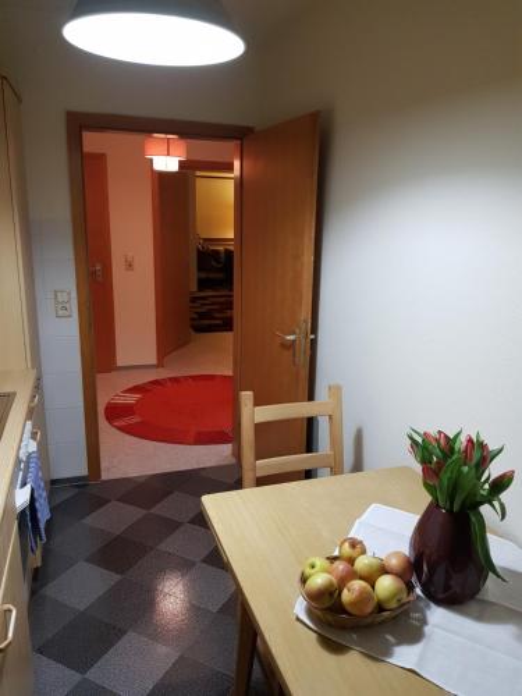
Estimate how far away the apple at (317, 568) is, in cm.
102.2
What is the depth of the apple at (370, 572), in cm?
101.0
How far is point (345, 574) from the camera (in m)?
0.996
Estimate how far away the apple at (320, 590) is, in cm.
95.3
